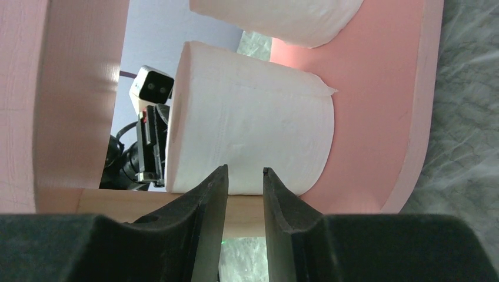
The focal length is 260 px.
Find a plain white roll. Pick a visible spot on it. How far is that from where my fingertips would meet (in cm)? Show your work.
Where the fingertips would meet: pixel (244, 171), depth ~ 14.9 cm
Plain white roll: pixel (252, 118), depth ~ 14.9 cm
Ahead = object depth - fingertip depth = 14.9 - 14.9 = 0.0 cm
Right of the fingertips ~ 0.5 cm
Down from the fingertips ~ -3.1 cm
Total distance = sqrt(ahead**2 + right**2 + down**2) = sqrt(0.0**2 + 0.5**2 + (-3.1)**2) = 3.1 cm
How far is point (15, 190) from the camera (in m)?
0.081
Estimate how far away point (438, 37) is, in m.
0.134
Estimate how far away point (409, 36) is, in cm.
13.5
